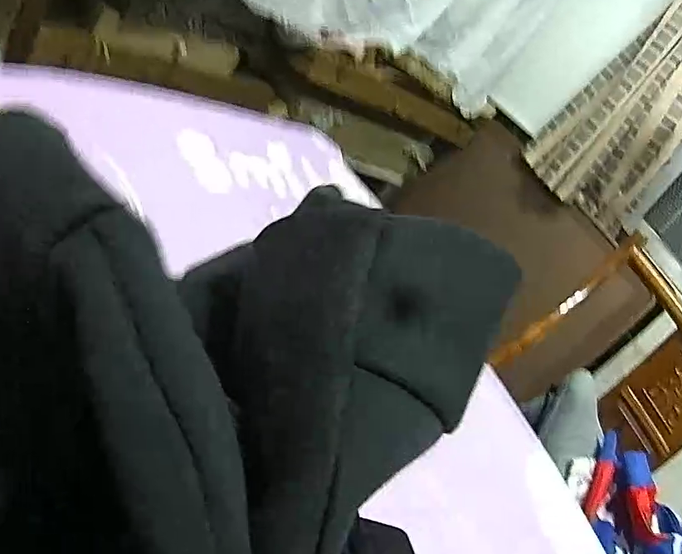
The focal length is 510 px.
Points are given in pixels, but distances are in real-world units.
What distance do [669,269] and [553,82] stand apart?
704mm

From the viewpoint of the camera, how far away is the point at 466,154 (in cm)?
169.3

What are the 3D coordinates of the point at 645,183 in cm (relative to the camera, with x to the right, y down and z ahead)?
(91.6, -30.8, 132.9)

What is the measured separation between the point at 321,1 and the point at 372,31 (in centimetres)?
17.4

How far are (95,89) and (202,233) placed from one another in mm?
184

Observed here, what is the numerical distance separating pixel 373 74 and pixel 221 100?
395 mm

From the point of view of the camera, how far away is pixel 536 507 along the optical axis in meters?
0.351

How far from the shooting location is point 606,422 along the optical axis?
876mm

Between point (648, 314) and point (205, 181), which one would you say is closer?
point (205, 181)

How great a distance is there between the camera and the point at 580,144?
1407mm

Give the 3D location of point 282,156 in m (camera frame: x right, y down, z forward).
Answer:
(-0.057, -0.124, 0.514)

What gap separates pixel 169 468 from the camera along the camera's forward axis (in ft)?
0.253

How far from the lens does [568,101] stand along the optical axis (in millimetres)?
1487

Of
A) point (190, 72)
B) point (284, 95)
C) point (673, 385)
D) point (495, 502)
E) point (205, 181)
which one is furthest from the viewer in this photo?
point (284, 95)

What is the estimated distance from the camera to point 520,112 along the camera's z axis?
1.584 m

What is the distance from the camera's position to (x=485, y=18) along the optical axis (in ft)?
4.355

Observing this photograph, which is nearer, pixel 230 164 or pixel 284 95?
pixel 230 164

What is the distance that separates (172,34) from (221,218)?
85.1cm

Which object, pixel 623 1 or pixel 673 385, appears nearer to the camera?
pixel 673 385

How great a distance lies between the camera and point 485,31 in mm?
1359

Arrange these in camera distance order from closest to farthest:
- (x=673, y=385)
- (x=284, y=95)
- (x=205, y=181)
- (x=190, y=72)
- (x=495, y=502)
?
(x=495, y=502) → (x=205, y=181) → (x=673, y=385) → (x=190, y=72) → (x=284, y=95)

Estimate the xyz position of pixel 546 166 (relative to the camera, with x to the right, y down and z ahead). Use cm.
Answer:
(64.3, -35.8, 148.9)

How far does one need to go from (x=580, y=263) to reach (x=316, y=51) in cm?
97.3
